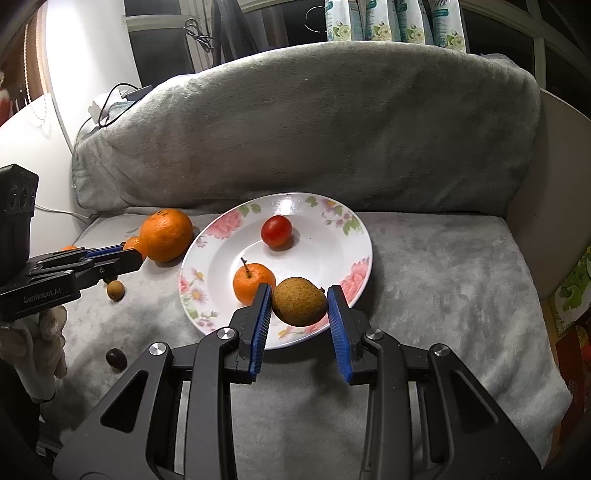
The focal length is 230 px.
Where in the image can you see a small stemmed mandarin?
(253, 283)

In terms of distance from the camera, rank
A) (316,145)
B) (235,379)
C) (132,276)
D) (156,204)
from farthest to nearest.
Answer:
(156,204), (132,276), (316,145), (235,379)

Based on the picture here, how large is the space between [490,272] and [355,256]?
143 mm

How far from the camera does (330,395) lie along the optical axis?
12.5cm

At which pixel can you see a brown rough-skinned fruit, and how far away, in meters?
[299, 301], 0.106 meters

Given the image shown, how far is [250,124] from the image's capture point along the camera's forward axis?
216 mm

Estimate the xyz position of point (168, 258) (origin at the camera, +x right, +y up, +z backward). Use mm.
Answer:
(-155, -31, -244)

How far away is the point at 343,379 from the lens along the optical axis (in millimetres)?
133

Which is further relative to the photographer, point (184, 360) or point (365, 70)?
point (365, 70)

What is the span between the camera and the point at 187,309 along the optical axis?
165 millimetres

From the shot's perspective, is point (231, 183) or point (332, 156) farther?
point (231, 183)

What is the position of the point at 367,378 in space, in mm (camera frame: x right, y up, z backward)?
(23, -48, -62)

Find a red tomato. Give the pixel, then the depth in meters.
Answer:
[276,231], 0.225 meters

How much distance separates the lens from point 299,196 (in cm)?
25.5

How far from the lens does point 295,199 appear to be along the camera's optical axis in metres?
0.256

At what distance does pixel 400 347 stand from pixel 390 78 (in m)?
0.209

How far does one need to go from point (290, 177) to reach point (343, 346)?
0.699 ft

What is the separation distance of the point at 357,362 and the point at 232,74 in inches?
9.95

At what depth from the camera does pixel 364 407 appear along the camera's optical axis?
0.112m

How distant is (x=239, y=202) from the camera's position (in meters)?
0.297
